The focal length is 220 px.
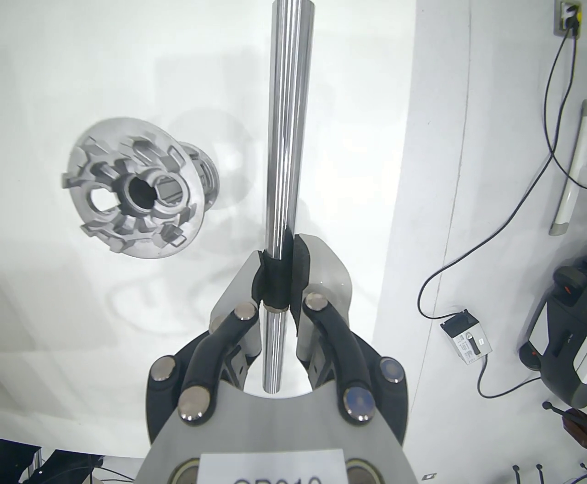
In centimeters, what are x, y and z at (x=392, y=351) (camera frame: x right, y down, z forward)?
(43.9, 44.8, 89.1)

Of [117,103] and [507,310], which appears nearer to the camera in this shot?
[117,103]

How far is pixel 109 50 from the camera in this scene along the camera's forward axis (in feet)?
0.364

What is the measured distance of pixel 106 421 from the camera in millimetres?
250

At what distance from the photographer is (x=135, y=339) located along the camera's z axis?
0.196 m

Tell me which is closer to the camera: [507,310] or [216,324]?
[216,324]

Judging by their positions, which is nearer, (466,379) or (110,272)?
(110,272)

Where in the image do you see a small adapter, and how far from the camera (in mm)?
[465, 341], 799 mm

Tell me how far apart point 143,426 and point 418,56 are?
0.965 metres

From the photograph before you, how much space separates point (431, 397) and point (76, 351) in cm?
134.3

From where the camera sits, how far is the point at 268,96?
0.405 ft

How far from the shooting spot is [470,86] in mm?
587

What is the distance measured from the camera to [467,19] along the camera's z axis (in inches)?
20.87

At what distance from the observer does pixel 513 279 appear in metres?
0.792

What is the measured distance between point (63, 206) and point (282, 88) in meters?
0.166

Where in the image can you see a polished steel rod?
(286,114)

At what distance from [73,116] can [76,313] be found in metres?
0.158

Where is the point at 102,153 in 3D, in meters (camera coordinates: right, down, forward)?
(-0.068, -0.033, 0.080)

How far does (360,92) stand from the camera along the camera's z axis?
0.404 feet
